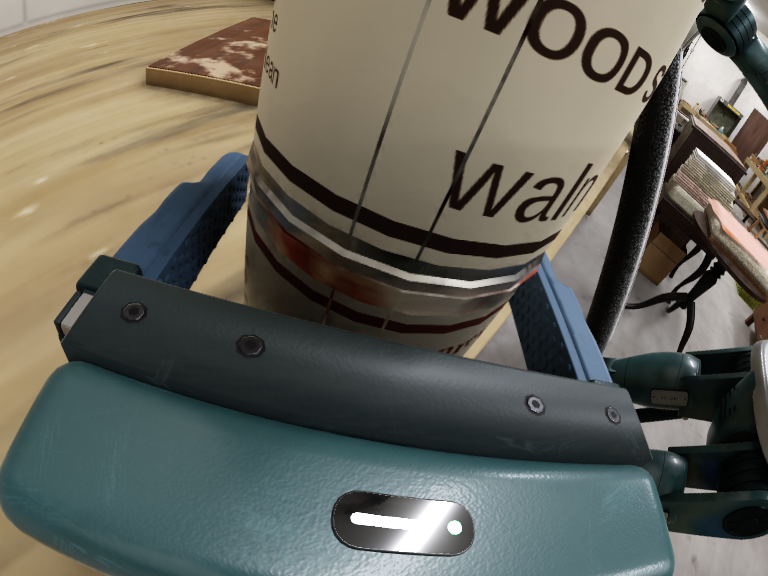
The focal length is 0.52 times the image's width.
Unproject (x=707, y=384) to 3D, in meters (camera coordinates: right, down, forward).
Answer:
(0.580, 0.173, 0.535)

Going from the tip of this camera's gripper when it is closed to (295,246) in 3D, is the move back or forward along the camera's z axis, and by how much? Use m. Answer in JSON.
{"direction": "back", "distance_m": 0.067}

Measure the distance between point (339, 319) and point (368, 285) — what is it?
0.015 metres

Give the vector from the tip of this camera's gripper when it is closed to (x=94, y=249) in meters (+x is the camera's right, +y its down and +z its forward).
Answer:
(-0.161, 0.007, 0.031)

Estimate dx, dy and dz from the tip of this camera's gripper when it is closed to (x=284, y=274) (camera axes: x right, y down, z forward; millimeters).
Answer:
(-24, 25, -58)

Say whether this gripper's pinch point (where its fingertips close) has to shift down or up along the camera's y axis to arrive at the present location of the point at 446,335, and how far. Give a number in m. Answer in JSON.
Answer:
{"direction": "down", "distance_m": 0.040}

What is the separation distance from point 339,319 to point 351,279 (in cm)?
1.4

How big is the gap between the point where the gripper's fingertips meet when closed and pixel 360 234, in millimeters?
79

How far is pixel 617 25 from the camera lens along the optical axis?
0.040m

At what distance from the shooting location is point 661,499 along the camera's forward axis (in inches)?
15.89

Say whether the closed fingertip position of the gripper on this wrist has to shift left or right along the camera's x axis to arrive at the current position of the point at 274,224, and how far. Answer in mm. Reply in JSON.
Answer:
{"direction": "left", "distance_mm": 24}

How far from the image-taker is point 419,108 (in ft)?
0.176

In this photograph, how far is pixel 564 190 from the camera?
6.7cm

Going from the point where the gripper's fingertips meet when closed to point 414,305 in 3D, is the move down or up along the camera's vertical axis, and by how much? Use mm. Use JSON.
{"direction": "down", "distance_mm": 32}

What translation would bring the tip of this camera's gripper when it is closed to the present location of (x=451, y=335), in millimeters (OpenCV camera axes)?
(17, 40, -51)

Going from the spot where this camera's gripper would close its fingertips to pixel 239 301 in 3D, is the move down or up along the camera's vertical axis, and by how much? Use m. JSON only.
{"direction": "down", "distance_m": 0.035}

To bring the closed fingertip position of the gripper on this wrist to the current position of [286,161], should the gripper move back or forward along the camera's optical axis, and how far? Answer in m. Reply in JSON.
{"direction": "back", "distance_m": 0.078}

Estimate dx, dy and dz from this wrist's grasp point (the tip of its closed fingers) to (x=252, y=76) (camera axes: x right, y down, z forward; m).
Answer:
(-0.122, -0.168, 0.171)

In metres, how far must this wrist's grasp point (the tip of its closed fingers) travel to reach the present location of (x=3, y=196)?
0.263

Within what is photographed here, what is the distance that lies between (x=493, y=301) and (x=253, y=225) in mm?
63
